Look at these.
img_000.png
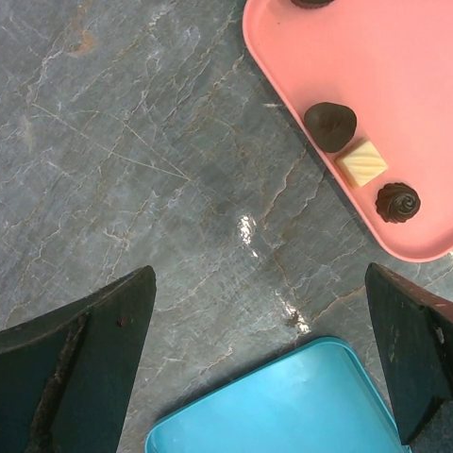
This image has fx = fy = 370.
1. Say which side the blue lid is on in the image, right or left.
right
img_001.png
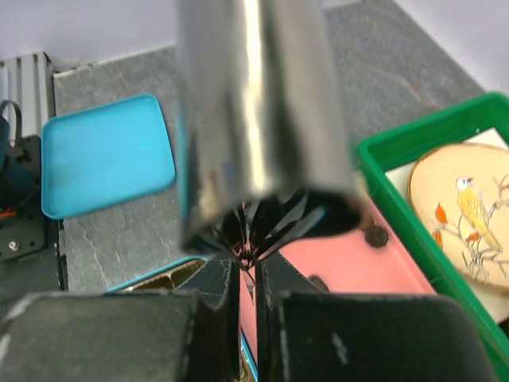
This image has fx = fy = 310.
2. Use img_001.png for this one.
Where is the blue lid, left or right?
left
